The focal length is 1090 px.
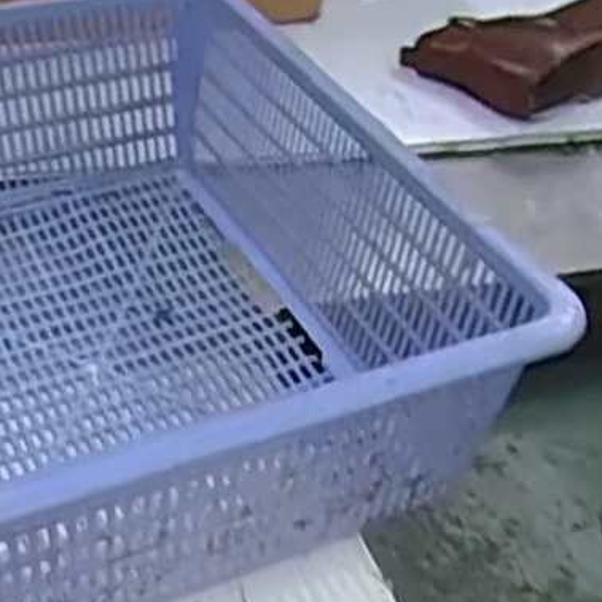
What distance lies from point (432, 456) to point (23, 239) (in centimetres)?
38.3

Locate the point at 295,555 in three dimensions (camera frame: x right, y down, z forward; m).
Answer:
(-0.003, 0.140, 0.601)

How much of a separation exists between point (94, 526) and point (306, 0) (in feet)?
2.55

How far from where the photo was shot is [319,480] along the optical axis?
545mm

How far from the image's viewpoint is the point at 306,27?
116.7 cm

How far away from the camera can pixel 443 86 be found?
1059 millimetres

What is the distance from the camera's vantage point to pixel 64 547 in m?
0.48

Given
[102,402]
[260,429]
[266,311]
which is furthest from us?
[266,311]

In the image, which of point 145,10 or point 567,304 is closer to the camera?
point 567,304

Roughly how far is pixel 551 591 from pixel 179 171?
44.1 cm

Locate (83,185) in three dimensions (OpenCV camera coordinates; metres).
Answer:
(-0.173, -0.092, 0.867)

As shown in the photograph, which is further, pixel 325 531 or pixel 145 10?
pixel 145 10

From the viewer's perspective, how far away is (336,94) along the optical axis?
30.16 inches

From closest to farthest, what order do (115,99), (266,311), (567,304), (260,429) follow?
(260,429) < (567,304) < (266,311) < (115,99)

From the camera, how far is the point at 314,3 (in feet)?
3.76

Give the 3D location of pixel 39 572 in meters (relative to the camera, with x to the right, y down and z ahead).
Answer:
(-0.121, 0.125, 0.494)

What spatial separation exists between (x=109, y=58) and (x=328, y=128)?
0.17 meters

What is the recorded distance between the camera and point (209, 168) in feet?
2.95

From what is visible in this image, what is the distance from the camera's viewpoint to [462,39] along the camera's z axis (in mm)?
1056

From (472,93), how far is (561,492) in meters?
0.45

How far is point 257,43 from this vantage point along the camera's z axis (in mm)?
811

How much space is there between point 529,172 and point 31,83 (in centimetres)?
45.1
